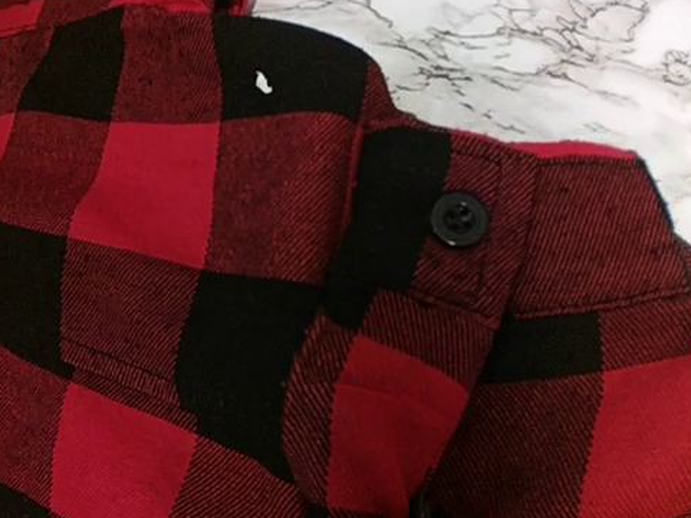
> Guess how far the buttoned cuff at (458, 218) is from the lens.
Approximately 9.8 cm.
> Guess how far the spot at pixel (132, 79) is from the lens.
Approximately 12.5 cm.
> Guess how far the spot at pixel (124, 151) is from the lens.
Approximately 12.3 cm.
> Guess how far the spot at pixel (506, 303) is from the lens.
Approximately 9.5 cm.
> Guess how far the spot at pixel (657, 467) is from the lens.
Approximately 7.8 cm.
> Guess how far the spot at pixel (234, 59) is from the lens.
Approximately 11.8 cm.
